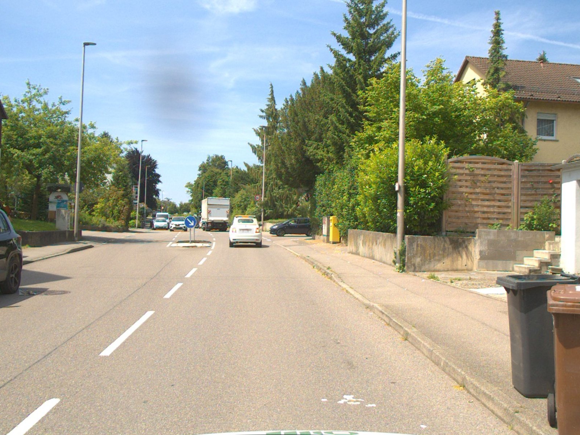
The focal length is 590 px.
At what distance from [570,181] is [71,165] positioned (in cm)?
2596

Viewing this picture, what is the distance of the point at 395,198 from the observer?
15752mm

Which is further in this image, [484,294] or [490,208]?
[490,208]

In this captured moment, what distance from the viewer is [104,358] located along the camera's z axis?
615 cm

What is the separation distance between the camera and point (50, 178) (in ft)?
101

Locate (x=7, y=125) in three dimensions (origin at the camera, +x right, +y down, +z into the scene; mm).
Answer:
(-16280, -5076, 33517)

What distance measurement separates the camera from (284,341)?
23.2 ft

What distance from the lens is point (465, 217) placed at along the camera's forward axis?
1556cm

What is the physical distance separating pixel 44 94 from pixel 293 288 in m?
28.8

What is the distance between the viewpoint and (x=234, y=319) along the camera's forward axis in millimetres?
8564

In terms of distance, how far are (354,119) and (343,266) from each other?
1469 cm

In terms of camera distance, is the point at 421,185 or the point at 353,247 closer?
the point at 421,185

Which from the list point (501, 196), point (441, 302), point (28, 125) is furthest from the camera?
point (28, 125)

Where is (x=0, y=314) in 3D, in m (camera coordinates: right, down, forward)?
(-4.47, 1.42, 8.96)

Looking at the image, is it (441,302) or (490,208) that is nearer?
(441,302)

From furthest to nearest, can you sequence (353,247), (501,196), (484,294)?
(353,247)
(501,196)
(484,294)

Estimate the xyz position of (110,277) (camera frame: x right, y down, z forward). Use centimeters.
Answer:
(-440, 141, 1425)

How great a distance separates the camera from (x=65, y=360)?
6201 mm

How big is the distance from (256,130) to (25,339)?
5811cm

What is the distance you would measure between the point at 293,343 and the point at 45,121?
29.9 meters

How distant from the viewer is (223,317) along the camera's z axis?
342 inches

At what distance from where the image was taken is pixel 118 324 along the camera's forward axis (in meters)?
8.14

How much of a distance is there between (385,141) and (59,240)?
53.0 feet
